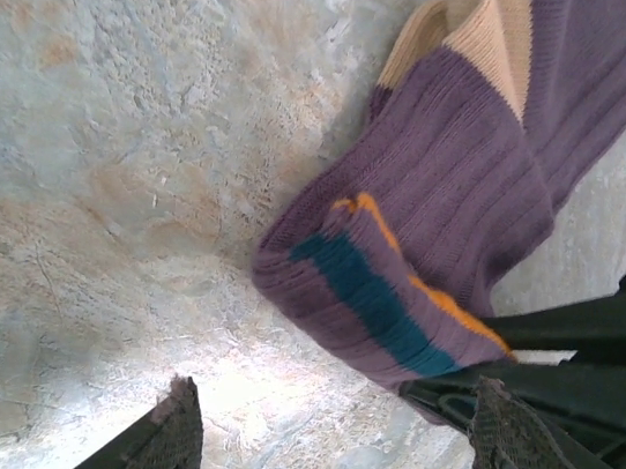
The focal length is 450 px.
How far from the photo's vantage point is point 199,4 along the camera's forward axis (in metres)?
0.112

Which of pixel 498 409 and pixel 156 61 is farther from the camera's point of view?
pixel 156 61

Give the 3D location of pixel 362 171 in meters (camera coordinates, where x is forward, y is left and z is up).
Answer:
(0.130, -0.014, 0.018)

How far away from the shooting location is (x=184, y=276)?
0.119 m

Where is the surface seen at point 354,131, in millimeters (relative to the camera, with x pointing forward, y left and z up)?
(138, -13, 31)

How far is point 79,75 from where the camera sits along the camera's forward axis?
102mm

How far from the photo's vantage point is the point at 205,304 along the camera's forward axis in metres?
0.123

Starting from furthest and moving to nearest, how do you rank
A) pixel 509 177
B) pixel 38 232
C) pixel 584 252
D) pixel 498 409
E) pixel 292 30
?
1. pixel 584 252
2. pixel 509 177
3. pixel 292 30
4. pixel 38 232
5. pixel 498 409

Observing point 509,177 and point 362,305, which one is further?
point 509,177

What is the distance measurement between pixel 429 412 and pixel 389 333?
0.163ft

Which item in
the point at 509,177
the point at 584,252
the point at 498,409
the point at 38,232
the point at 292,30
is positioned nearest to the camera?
the point at 498,409

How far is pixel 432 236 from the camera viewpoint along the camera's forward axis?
0.475 feet

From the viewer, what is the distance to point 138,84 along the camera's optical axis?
0.355 ft

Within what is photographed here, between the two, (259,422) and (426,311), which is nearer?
(426,311)

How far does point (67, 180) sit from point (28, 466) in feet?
0.224

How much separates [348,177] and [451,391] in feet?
0.228

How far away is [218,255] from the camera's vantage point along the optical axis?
0.123 metres

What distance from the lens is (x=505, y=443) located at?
0.075m

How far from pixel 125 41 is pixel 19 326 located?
69mm

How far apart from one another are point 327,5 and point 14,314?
0.111 m

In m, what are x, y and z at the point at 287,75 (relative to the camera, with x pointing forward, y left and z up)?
(0.126, 0.007, 0.043)

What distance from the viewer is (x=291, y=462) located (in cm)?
14.4

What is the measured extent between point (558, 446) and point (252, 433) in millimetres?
95
